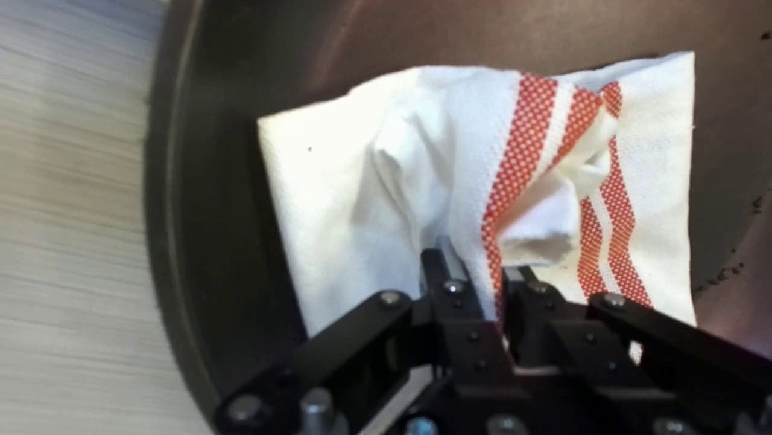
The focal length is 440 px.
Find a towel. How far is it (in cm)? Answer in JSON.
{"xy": [523, 164], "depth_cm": 13.0}
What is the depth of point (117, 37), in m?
0.136
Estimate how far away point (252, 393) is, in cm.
8.6
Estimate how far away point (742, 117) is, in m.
0.207
